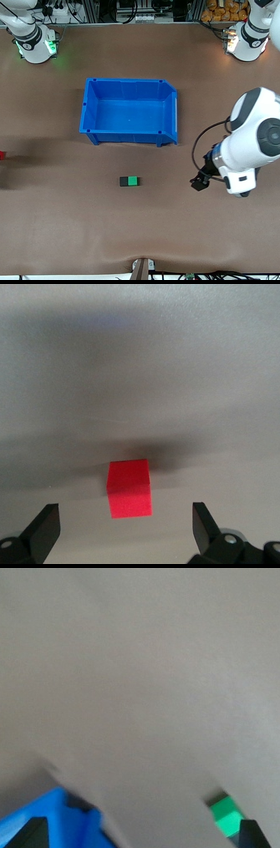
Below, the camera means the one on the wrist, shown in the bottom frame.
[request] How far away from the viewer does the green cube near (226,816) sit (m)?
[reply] 0.430
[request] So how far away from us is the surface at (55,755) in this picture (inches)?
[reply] 17.2
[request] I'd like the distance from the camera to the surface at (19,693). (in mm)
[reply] 411
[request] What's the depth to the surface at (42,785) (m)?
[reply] 0.454
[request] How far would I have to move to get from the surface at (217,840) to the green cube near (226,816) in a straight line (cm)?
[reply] 7.0
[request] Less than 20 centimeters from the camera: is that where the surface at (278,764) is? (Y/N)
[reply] N.
